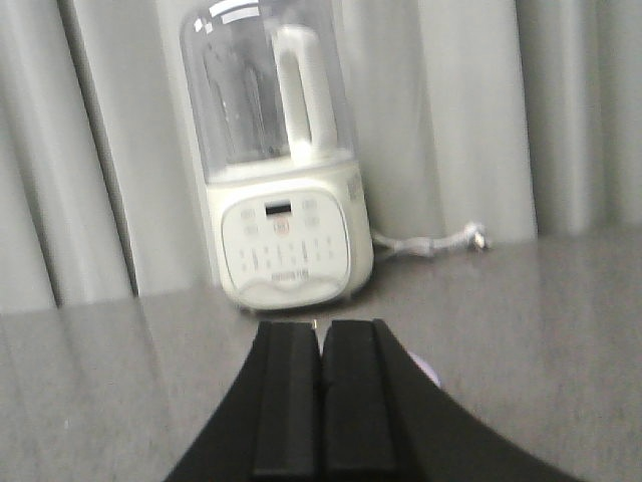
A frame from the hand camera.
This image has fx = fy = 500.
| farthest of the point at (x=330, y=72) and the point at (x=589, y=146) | the point at (x=589, y=146) |
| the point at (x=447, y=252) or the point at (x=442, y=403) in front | the point at (x=442, y=403) |
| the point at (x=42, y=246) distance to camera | 82.2 centimeters |
